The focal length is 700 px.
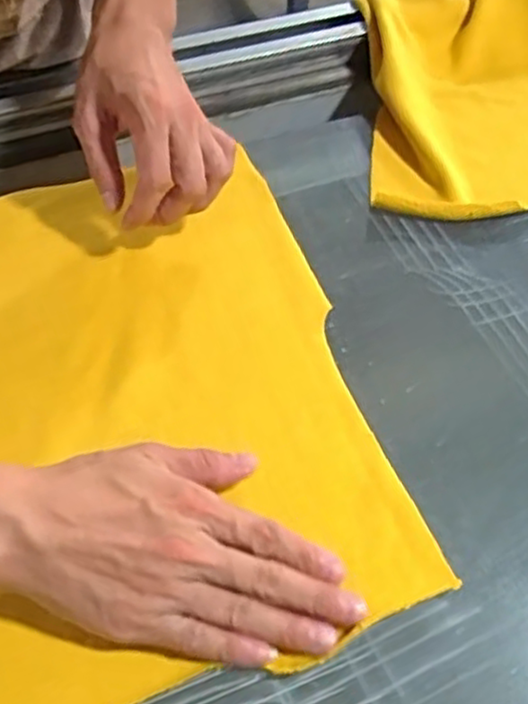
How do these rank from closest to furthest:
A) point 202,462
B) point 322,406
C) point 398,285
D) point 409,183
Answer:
1. point 202,462
2. point 322,406
3. point 398,285
4. point 409,183

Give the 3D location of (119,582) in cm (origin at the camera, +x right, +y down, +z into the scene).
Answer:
(-6.9, 11.1, 33.6)

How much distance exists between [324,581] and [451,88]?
475 millimetres

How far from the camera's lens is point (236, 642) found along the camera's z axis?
0.340 metres

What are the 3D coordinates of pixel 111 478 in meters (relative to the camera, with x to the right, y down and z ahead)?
(-0.077, 0.064, 0.356)

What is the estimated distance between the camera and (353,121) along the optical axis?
1.989 feet

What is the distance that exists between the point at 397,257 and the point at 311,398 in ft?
0.478

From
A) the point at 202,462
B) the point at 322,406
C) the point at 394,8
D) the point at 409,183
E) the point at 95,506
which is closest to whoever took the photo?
the point at 95,506

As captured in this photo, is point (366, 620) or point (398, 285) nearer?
point (366, 620)

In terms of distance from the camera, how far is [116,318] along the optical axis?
48.0cm

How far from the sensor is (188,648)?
338mm

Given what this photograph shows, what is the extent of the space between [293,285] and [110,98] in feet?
0.566

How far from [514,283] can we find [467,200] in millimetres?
90

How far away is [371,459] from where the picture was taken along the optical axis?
0.412 metres

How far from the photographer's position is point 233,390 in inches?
17.24

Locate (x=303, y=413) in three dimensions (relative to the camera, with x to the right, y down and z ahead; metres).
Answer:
(0.025, 0.038, 0.427)

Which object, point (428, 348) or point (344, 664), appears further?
point (428, 348)

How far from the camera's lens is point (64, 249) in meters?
0.520

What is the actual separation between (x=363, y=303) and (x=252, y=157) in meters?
0.172

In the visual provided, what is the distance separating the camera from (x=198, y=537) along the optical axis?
13.78 inches

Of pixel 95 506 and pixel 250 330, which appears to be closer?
pixel 95 506

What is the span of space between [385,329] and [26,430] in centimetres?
24.0

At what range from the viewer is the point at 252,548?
0.358 metres
